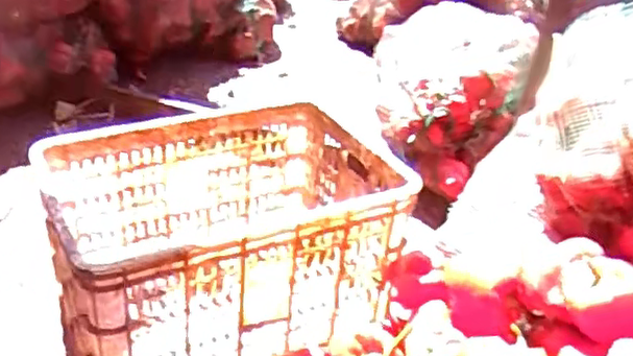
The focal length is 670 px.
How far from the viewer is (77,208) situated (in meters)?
1.131

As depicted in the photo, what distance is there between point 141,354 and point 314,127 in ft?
1.703

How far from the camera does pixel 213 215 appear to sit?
124.6 cm

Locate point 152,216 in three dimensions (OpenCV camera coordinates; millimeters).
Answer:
(-292, 69, 1180)

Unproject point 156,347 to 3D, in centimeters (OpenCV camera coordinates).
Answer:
(-22.0, 23.3, 90.8)

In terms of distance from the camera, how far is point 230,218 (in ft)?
4.195

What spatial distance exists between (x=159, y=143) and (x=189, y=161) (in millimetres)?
77

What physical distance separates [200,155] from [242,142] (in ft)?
0.257

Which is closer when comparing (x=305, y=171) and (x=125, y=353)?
(x=125, y=353)

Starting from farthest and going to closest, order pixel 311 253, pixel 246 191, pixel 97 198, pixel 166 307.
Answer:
pixel 246 191, pixel 97 198, pixel 311 253, pixel 166 307

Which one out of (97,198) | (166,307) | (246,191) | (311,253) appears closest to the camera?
(166,307)

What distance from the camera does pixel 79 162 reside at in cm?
108.1

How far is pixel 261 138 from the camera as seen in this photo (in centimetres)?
120.7

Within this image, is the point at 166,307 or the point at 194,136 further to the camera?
the point at 194,136

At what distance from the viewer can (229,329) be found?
41.07 inches

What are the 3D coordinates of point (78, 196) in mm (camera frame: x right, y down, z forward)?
(-407, 32, 1120)

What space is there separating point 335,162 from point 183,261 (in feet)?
1.691

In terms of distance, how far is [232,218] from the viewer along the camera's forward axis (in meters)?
1.276

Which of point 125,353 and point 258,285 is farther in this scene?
point 258,285

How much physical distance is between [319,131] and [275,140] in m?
0.082

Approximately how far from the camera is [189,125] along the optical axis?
1.135 meters

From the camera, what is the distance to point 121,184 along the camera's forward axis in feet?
3.679

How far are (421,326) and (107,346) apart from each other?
1.388 feet
